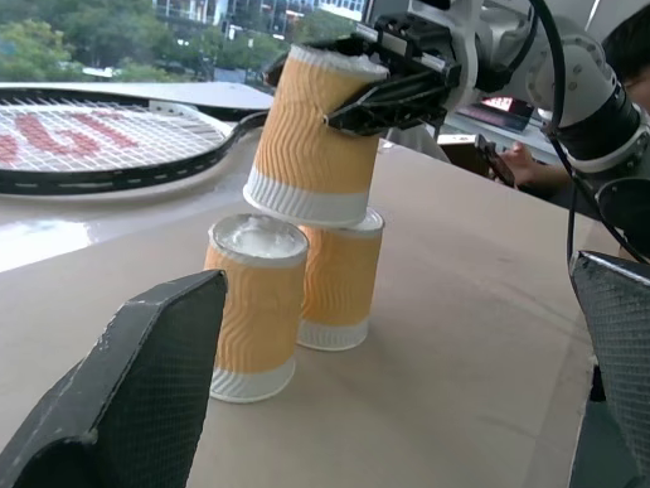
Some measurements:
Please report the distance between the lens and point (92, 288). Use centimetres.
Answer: 34.1 centimetres.
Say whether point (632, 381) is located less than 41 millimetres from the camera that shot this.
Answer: No.
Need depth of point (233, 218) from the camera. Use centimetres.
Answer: 28.7 centimetres.
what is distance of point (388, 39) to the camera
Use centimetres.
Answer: 30.2 centimetres.
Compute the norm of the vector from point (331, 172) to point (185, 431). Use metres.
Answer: 0.223 metres.
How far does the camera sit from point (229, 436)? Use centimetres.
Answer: 25.2 centimetres.
